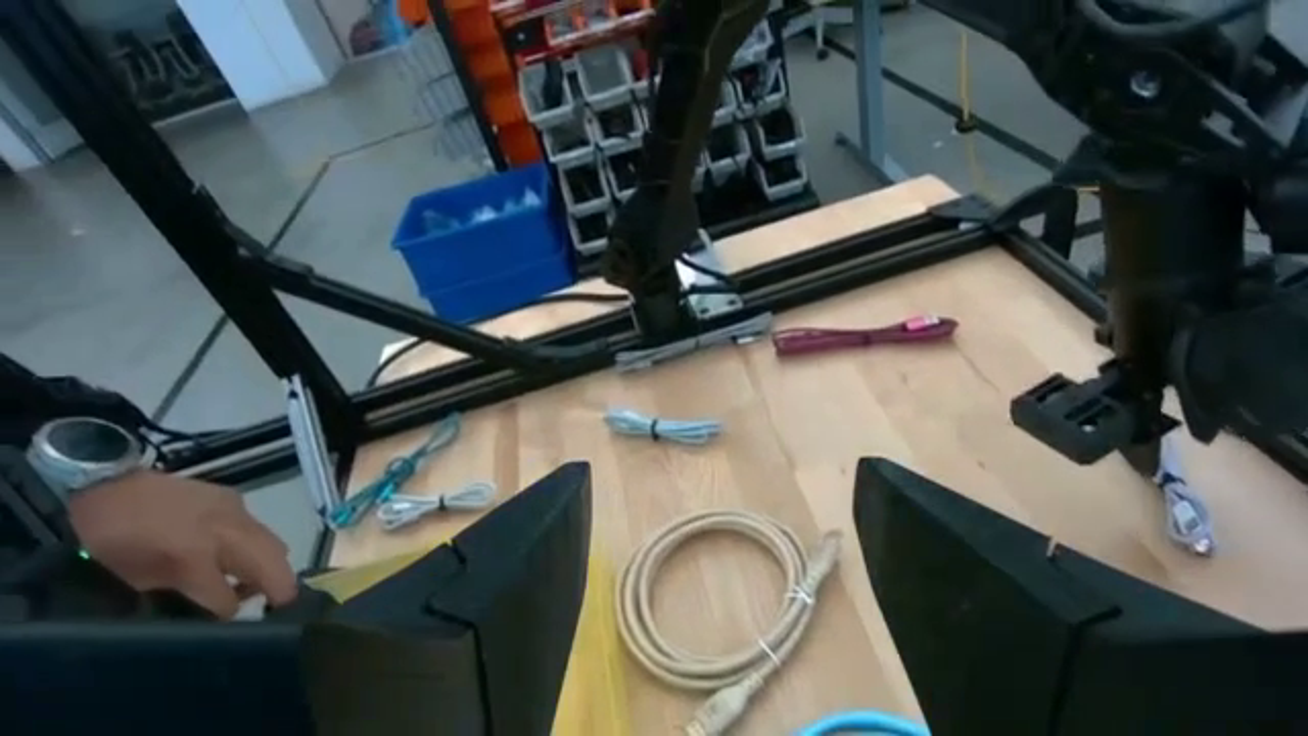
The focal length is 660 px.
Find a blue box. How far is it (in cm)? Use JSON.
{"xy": [487, 264], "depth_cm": 226.9}
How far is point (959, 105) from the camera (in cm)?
297.1
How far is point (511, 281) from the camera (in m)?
2.31
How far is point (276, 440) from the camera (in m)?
0.73
